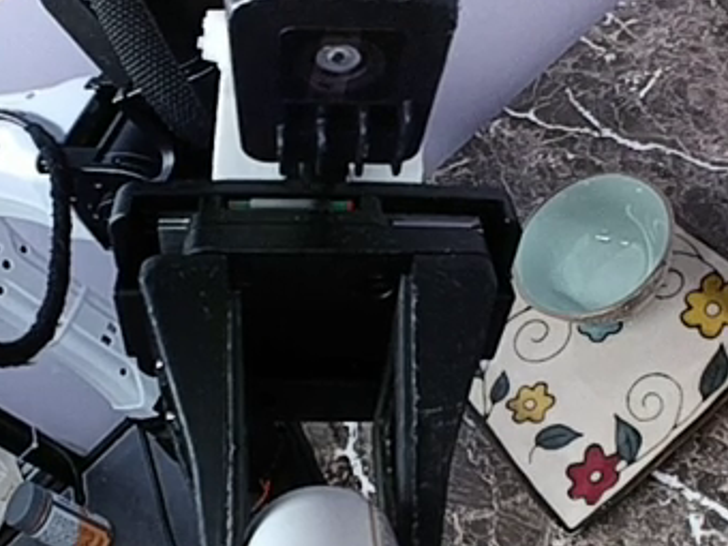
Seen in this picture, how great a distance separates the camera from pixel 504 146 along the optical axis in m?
0.714

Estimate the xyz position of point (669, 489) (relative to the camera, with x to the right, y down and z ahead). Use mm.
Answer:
(193, 130, 419)

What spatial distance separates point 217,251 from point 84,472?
75.9 cm

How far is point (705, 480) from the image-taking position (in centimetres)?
40.6

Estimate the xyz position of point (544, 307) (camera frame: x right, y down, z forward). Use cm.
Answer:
(12.0, 2.1, 47.9)

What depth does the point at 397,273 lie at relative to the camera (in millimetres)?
169

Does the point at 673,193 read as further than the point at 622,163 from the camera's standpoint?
No

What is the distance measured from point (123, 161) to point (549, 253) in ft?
1.101

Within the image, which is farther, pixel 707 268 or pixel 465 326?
pixel 707 268

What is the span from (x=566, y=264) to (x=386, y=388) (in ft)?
1.193

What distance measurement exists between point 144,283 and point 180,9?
0.095 m

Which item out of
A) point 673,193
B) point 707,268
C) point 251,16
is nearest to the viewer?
point 251,16

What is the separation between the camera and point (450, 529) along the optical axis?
0.493 metres

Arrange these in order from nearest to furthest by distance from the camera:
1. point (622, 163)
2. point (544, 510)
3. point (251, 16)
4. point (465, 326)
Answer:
1. point (251, 16)
2. point (465, 326)
3. point (544, 510)
4. point (622, 163)

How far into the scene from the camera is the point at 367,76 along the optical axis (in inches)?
4.74

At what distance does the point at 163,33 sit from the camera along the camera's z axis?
0.208 metres

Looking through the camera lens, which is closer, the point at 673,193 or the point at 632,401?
the point at 632,401

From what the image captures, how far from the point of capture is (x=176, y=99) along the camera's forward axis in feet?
0.772

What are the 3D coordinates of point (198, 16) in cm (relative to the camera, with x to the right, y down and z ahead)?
(-4.8, -7.8, 20.7)

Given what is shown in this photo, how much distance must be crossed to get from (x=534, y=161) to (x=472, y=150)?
3.45 inches

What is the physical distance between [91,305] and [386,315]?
37.0 cm

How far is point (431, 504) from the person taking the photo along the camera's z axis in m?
0.143

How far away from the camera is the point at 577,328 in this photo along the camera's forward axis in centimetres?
52.3
